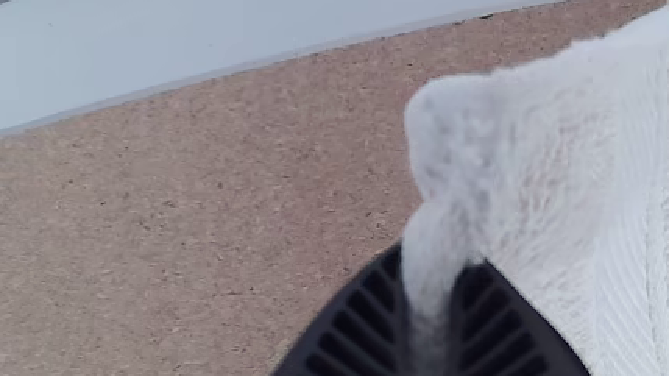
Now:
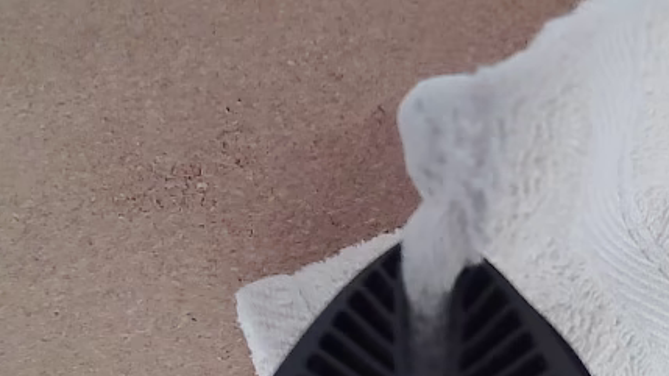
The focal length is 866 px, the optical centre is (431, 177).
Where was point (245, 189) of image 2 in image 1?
out of view
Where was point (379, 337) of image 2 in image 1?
on the gripper
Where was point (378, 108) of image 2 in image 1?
out of view
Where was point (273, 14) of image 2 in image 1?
hidden
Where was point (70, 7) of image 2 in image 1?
[135, 270]
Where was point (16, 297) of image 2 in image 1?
out of view
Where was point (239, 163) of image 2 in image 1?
out of view
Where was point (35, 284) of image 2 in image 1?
out of view
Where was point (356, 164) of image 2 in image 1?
out of view
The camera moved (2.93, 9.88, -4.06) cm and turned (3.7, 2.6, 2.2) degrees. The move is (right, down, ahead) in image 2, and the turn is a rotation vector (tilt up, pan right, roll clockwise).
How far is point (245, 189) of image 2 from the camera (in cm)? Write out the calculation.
In image 1: out of view, so can't triangulate
Depth ≈ 24.4 cm
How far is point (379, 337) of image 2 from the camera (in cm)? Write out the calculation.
In image 1: it moves with the camera, so can't triangulate
Depth ≈ 10.2 cm
